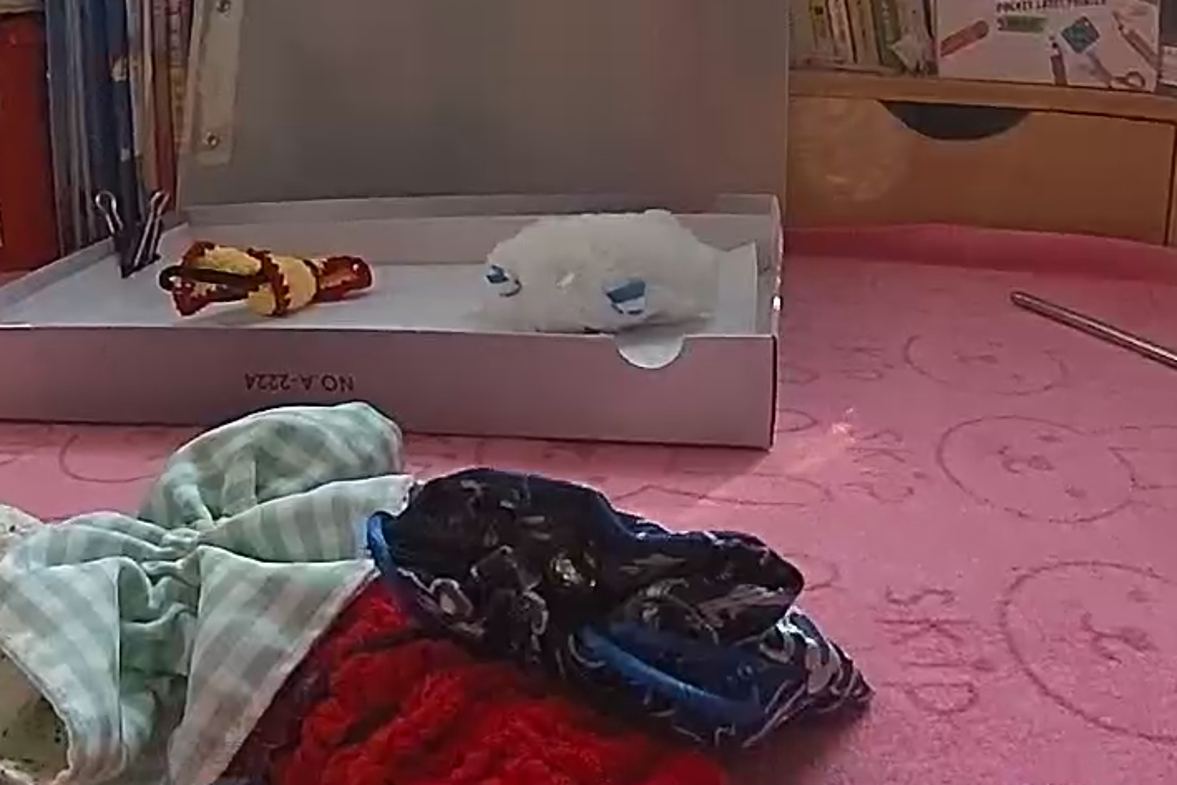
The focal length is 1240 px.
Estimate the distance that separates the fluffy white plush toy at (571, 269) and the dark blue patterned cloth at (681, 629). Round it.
They're about 29 centimeters apart.

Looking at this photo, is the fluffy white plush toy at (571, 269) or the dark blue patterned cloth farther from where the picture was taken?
Looks like the fluffy white plush toy.

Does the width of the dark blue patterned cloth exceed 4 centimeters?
No

